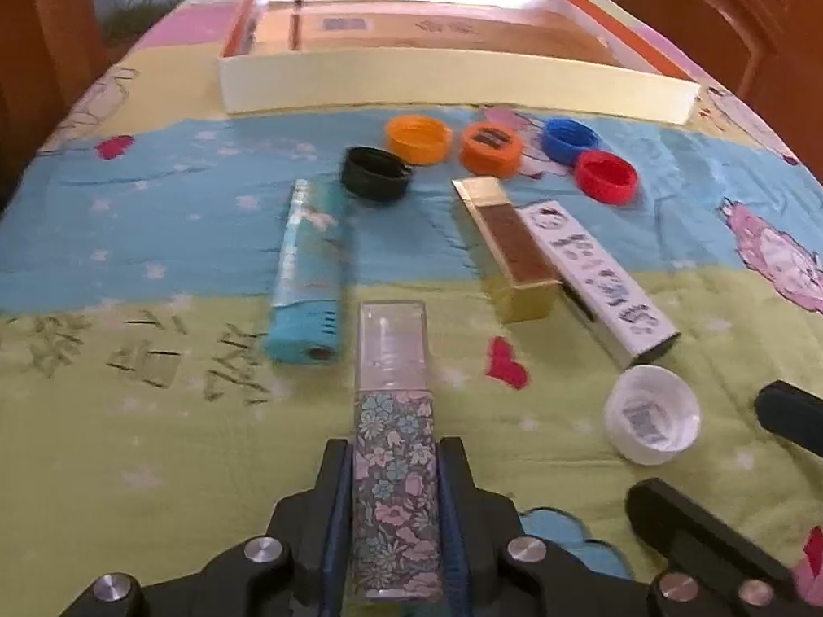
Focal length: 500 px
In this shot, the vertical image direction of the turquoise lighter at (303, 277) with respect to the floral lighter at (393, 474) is up.
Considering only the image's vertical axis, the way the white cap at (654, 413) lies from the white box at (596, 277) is down.
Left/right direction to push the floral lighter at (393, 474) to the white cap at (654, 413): right.
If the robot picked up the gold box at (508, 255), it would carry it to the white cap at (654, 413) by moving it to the right in the frame.
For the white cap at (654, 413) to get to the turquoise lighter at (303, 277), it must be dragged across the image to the left.
